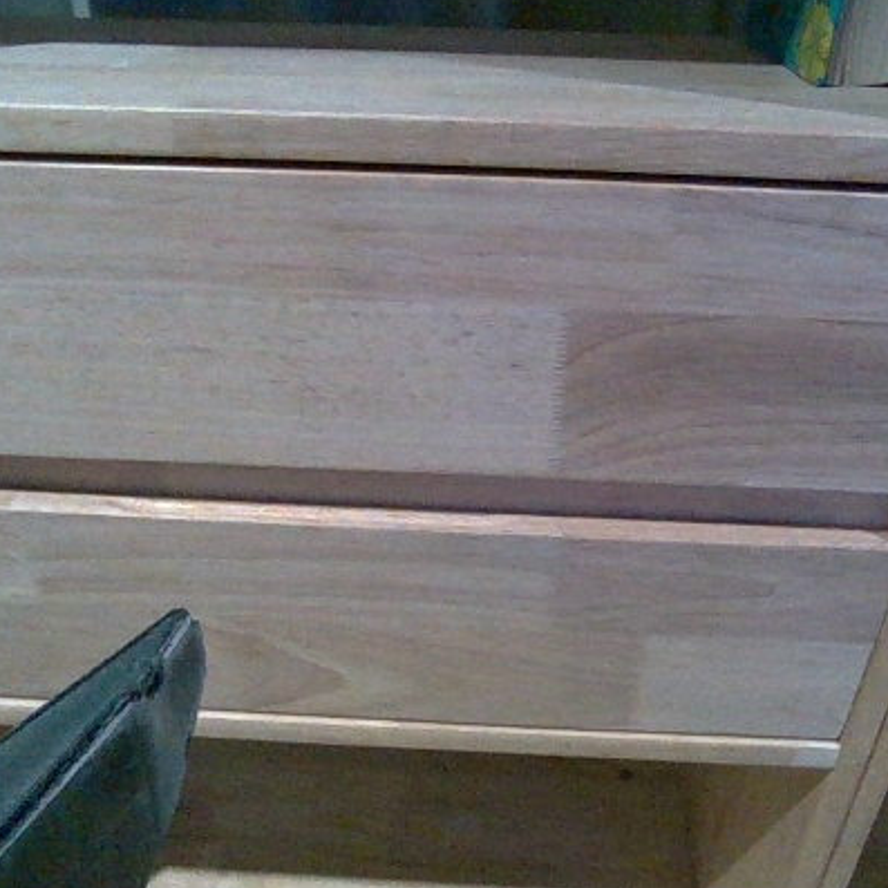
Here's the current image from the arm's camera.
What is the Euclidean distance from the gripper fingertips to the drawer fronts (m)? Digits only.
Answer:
0.275
